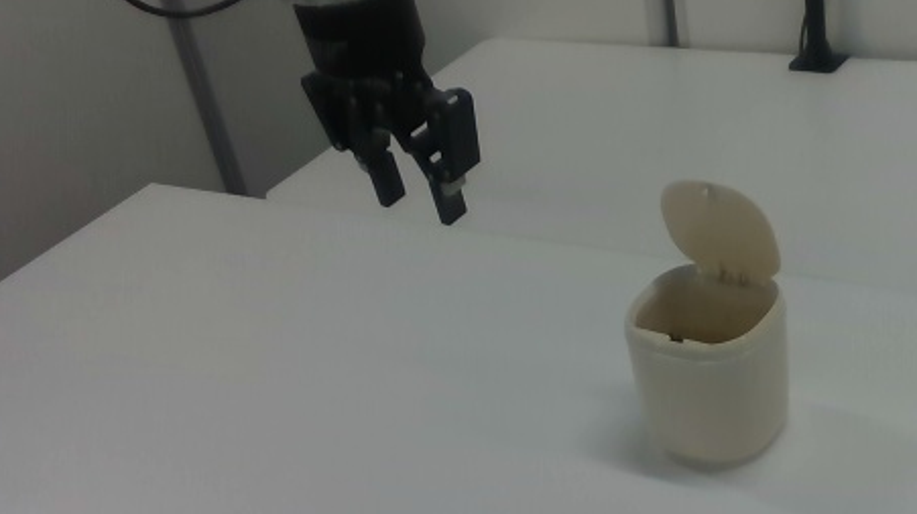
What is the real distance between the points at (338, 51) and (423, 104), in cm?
6.5
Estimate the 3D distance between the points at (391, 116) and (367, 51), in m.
0.052
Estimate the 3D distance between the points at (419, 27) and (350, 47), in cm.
5.3
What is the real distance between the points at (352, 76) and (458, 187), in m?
0.111
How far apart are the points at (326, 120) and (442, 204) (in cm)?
10.6
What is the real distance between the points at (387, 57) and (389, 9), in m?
0.031
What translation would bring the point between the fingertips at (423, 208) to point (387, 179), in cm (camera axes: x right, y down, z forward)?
-2.7, -2.1, 0.2
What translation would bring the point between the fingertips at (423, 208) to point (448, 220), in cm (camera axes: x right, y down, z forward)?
2.2, 1.1, -2.6
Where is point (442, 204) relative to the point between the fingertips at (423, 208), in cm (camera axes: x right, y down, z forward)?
1.9, 0.0, -3.5
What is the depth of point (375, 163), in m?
0.887
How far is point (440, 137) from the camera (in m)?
0.811
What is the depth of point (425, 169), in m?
0.843
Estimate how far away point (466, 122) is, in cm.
81.7
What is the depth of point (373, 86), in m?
0.823
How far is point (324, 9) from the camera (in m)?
0.789
